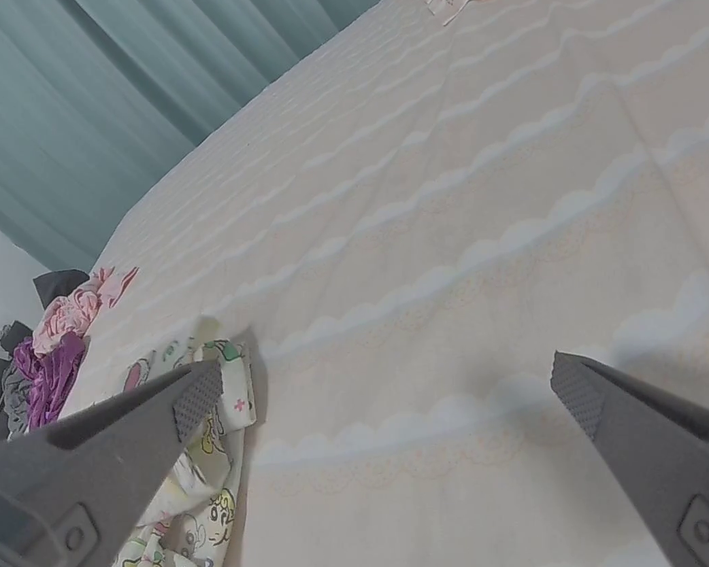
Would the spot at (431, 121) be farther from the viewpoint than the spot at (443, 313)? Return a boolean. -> True
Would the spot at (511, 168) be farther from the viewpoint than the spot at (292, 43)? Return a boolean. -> False
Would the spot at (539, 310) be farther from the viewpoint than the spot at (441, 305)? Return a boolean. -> False
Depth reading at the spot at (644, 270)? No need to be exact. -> Around 0.12 meters.
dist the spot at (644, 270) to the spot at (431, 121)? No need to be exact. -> Around 0.23 meters.
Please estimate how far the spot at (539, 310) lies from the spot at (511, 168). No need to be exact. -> Around 0.10 meters.
